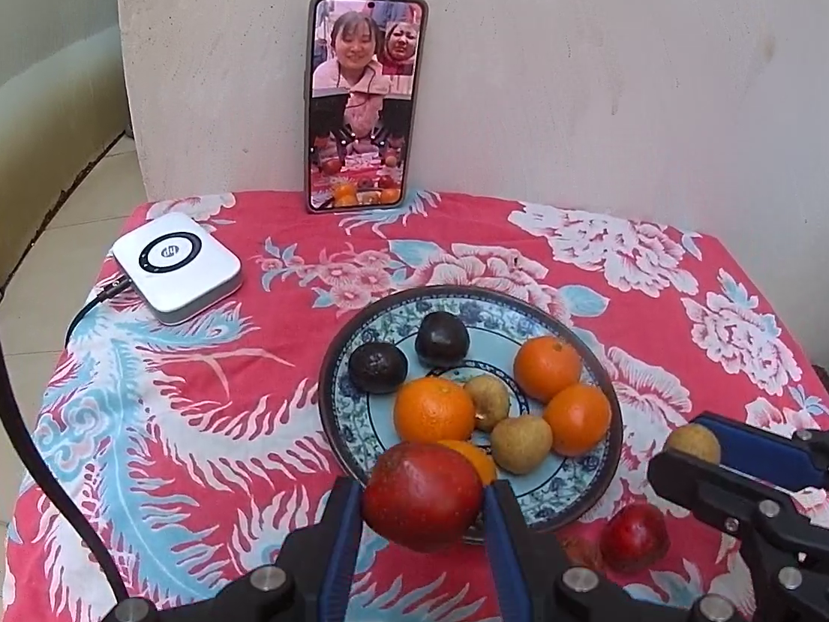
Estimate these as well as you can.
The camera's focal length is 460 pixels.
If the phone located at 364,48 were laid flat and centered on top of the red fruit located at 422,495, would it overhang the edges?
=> yes
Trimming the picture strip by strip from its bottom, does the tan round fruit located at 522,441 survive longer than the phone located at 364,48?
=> no
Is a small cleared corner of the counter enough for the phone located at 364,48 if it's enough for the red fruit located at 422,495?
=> no
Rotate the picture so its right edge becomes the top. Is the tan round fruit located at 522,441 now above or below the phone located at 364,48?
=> above
